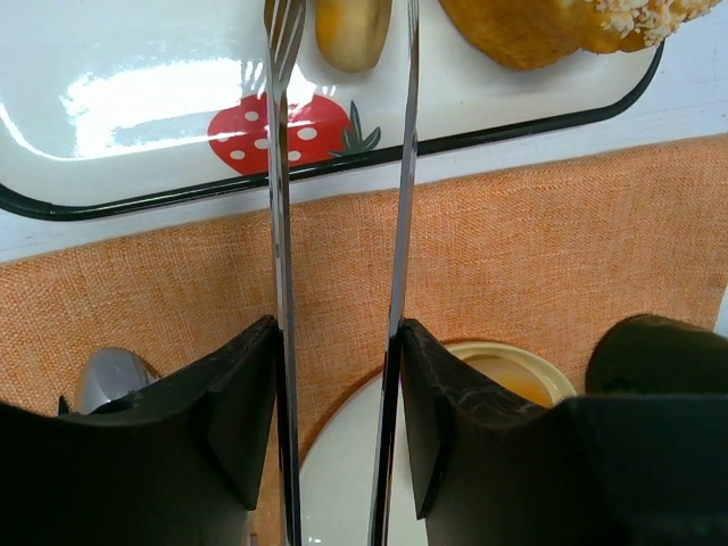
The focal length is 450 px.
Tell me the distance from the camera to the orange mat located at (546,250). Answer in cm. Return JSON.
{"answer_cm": 26.3}

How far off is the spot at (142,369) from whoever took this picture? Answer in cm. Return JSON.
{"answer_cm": 21.6}

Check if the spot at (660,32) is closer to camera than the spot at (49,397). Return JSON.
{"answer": true}

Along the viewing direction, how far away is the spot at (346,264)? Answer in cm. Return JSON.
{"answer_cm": 23.1}

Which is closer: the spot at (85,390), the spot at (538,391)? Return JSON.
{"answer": "spot at (85,390)"}

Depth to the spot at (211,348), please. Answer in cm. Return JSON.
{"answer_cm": 22.5}

